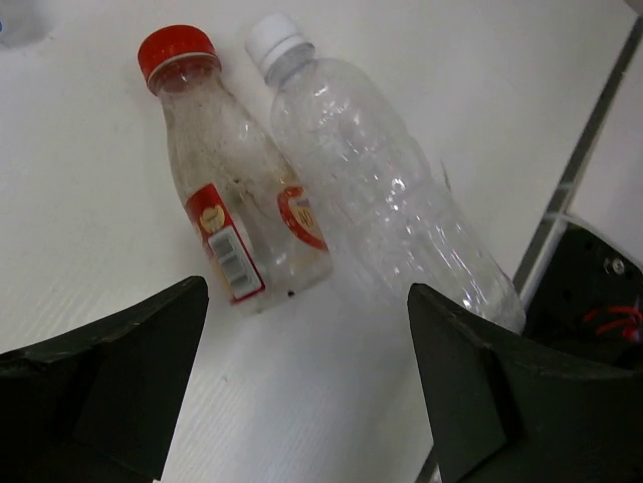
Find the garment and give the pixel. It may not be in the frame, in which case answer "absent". absent
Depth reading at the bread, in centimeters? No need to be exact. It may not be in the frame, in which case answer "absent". absent
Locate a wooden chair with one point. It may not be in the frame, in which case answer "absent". absent
